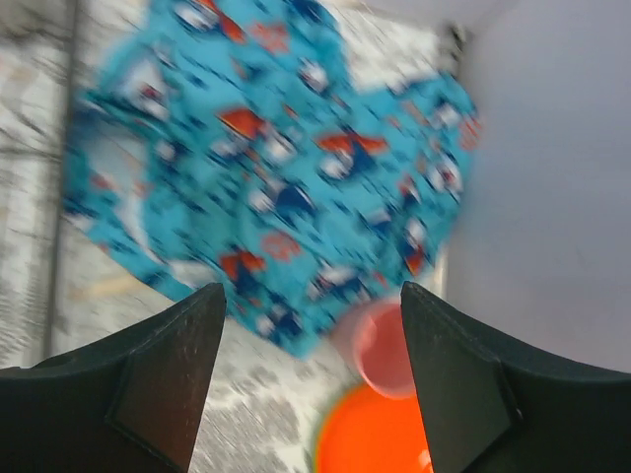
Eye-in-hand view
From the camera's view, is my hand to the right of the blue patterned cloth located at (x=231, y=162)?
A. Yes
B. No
A
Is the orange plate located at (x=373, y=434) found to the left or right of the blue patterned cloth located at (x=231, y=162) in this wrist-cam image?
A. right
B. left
A
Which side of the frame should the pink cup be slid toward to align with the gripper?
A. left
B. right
A
